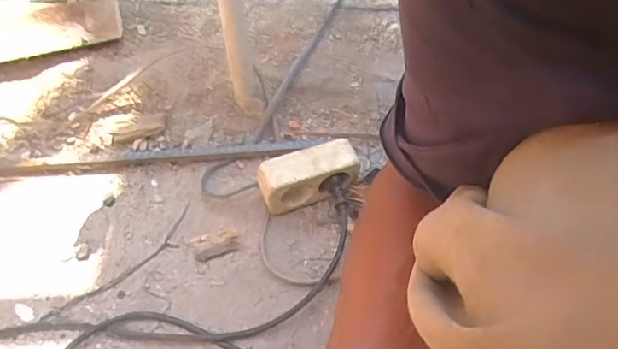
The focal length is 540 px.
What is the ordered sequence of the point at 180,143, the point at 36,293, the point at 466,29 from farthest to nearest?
the point at 180,143 → the point at 36,293 → the point at 466,29

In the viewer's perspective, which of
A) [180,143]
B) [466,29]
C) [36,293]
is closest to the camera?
[466,29]

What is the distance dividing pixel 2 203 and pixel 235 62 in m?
0.30

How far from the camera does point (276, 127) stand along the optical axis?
64.3 cm

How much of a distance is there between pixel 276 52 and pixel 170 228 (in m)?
0.25

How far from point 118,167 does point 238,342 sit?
249mm

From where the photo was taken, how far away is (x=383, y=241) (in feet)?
1.16

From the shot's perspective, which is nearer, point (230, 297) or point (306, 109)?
point (230, 297)

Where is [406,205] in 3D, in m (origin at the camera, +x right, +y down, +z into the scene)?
(0.064, 0.020, 0.349)

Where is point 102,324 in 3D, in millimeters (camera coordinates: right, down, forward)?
(-202, 146, 525)

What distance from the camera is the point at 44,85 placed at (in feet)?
2.14

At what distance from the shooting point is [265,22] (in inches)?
26.17

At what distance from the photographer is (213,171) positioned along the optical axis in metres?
0.62

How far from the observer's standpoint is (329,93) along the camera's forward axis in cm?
64.4

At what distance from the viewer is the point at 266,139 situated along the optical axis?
0.64 m

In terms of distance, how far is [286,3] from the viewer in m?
0.67

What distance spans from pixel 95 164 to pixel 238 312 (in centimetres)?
24.2

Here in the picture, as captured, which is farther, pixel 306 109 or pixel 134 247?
pixel 306 109

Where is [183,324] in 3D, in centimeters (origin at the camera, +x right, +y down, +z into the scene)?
(-12.4, 14.7, 52.7)

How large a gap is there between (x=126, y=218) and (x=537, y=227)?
1.712ft

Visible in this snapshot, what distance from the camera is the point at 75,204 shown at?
60.1 centimetres

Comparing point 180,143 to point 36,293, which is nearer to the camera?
point 36,293

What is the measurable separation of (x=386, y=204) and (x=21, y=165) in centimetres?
45.4
